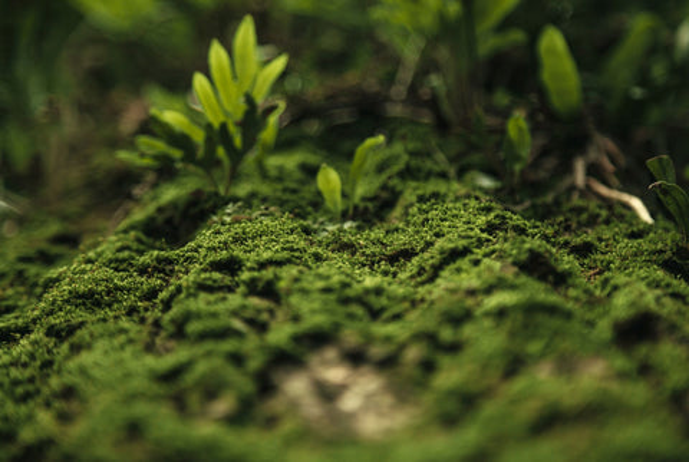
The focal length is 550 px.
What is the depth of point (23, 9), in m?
0.25
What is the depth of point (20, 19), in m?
0.25
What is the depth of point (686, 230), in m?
0.16
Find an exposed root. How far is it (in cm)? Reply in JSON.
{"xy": [620, 198], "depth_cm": 18.8}
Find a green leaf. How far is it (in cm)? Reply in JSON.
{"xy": [629, 58], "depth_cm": 22.3}
